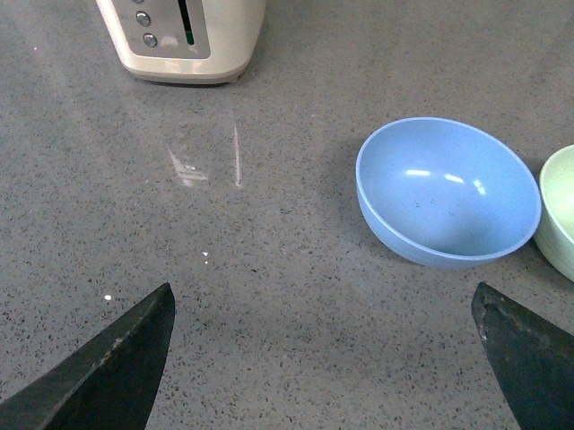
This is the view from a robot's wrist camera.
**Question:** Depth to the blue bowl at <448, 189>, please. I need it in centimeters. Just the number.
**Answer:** 31.1

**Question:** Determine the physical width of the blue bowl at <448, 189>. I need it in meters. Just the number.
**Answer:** 0.132

